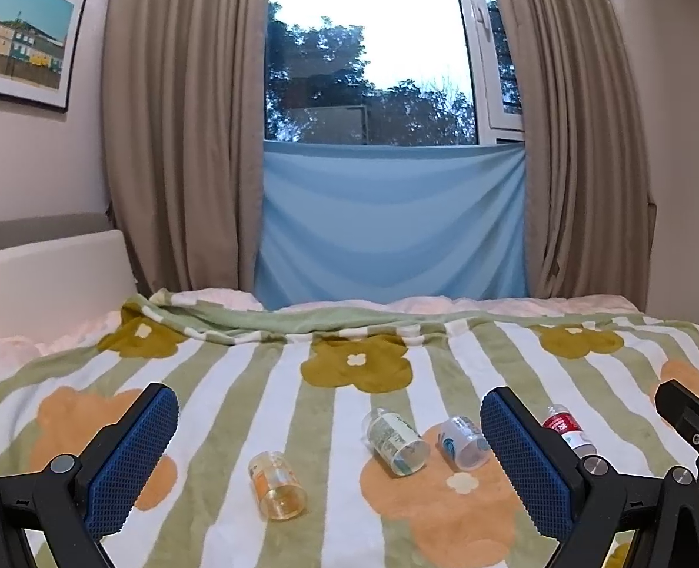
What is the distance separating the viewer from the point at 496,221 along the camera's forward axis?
1.206m

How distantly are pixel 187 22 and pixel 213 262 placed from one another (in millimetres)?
855

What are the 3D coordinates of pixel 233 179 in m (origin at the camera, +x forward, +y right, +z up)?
(0.999, -0.335, 0.310)

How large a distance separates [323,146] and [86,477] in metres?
1.176

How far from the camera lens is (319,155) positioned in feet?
3.695

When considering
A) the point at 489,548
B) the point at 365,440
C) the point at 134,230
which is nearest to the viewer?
the point at 489,548

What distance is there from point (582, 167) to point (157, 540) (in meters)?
1.446

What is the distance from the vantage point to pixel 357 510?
36.9 centimetres

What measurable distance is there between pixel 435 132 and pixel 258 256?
731mm

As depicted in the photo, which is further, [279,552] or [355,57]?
[355,57]

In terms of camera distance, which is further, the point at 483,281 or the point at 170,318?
the point at 483,281

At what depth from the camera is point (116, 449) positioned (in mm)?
67

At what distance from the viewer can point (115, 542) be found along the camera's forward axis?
250mm

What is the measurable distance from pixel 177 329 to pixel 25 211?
535mm

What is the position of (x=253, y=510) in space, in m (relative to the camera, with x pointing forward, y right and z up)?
(0.355, -0.109, -0.265)

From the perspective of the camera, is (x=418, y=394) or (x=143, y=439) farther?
(x=418, y=394)

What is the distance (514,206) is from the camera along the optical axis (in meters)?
1.168

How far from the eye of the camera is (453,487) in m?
0.400

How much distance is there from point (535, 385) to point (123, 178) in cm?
122.2

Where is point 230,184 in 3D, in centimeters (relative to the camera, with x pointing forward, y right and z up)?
(99.2, -34.1, 29.2)

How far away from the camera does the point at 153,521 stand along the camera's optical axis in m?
0.302

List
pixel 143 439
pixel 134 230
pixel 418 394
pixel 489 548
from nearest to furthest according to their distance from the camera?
pixel 143 439 → pixel 489 548 → pixel 418 394 → pixel 134 230

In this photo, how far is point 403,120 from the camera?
114.9 cm
